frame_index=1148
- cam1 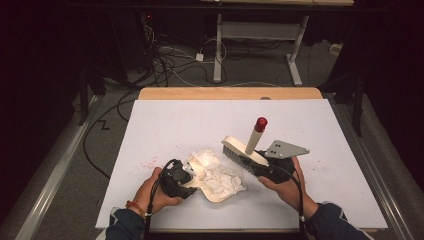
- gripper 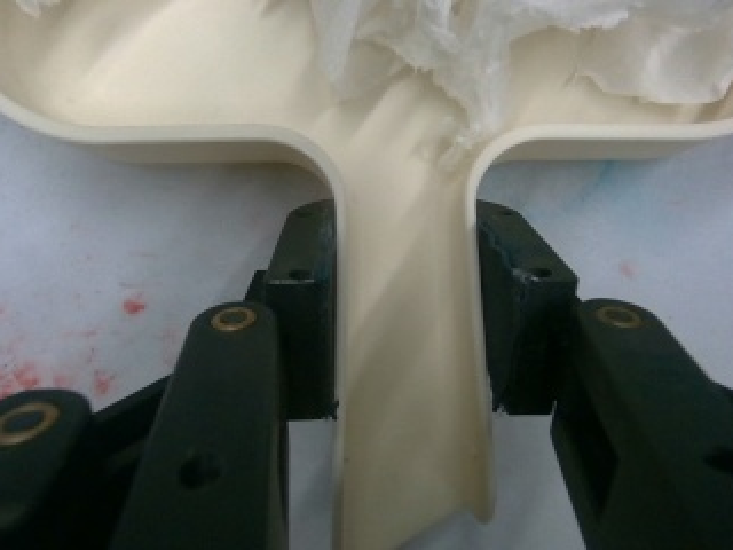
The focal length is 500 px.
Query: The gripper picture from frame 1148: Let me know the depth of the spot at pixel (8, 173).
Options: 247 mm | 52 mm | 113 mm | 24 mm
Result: 113 mm
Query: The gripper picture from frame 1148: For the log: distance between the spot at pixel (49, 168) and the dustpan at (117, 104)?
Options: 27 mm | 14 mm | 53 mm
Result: 27 mm
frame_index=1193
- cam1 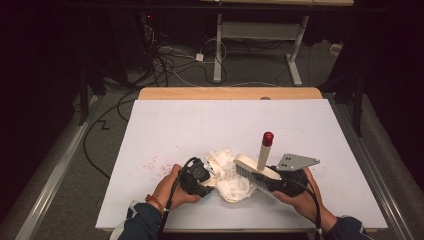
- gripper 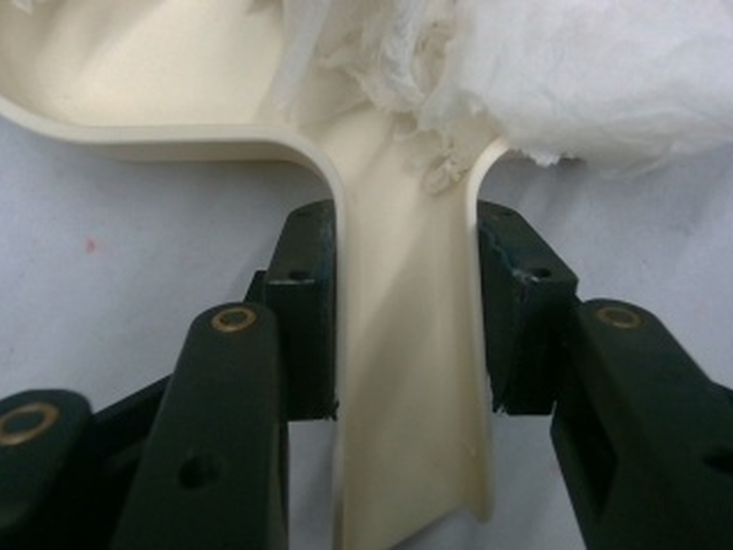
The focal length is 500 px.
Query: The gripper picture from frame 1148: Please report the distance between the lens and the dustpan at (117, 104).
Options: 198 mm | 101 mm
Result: 101 mm
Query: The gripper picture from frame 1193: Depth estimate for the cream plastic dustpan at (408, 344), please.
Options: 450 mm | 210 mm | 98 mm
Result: 98 mm
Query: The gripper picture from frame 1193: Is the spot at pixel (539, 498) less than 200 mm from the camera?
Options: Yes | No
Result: Yes
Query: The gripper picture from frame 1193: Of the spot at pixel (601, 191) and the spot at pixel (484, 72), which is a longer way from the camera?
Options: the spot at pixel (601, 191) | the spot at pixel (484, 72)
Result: the spot at pixel (601, 191)
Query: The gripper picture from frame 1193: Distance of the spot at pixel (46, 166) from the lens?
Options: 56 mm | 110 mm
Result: 110 mm
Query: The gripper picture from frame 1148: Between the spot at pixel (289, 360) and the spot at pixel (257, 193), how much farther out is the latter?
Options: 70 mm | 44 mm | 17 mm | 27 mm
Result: 44 mm
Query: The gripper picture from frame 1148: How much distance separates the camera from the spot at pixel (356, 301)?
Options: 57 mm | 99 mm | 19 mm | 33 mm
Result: 99 mm
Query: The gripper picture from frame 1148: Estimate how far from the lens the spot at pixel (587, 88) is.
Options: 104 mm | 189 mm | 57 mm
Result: 104 mm
